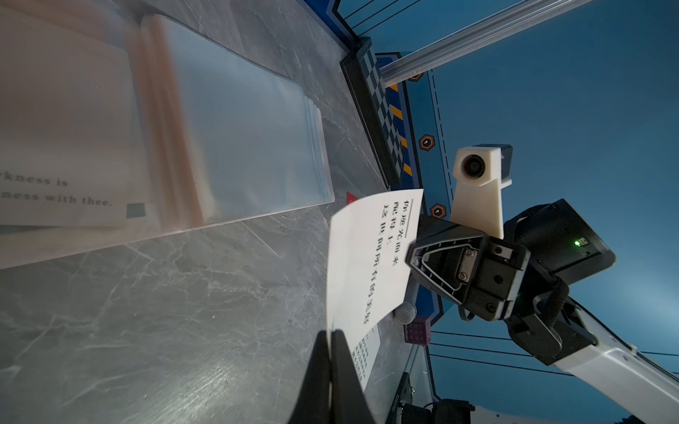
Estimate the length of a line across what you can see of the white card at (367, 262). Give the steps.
True span ~ 8.5 cm
Edges: (355, 347), (378, 193)
Span in pixels = sqrt((378 - 355)**2 + (347 - 193)**2) = 156 px
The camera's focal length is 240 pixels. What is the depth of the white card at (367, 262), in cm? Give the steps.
Depth = focal length * true span / span in pixels = 240 * 8.5 / 156 = 13.1 cm
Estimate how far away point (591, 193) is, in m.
0.531
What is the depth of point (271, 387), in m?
0.236
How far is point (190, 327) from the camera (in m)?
0.180
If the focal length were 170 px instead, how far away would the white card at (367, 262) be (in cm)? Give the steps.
Depth = focal length * true span / span in pixels = 170 * 8.5 / 156 = 9.3 cm
